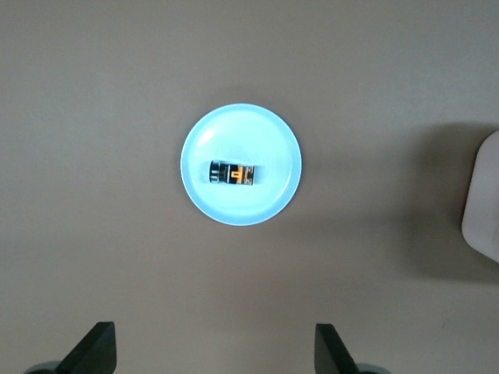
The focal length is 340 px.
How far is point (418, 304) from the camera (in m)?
0.581
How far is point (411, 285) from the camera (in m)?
0.574
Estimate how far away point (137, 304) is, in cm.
59.3
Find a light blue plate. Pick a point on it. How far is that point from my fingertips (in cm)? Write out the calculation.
Where the fingertips would meet: at (215, 342), depth ≈ 16.4 cm
Light blue plate: at (238, 133), depth ≈ 52.1 cm
Ahead = object depth - fingertip depth = 52.1 - 16.4 = 35.7 cm
Right of the fingertips ≈ 1.3 cm
Down from the fingertips ≈ -18.5 cm
Straight-line distance = √(ahead² + right² + down²) = √(35.7² + 1.3² + (-18.5)²) = 40.2 cm
